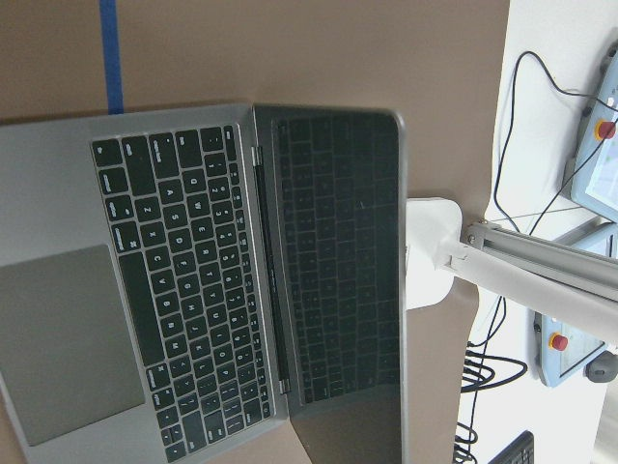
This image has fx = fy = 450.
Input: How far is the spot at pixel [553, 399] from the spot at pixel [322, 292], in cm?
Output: About 86.3 cm.
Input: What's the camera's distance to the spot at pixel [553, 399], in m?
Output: About 0.946 m.
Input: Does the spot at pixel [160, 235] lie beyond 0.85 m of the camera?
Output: No.
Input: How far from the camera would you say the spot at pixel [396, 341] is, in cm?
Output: About 25.3 cm.
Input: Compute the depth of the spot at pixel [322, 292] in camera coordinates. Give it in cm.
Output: About 32.2 cm.
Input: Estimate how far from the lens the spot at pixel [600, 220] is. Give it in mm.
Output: About 884 mm.
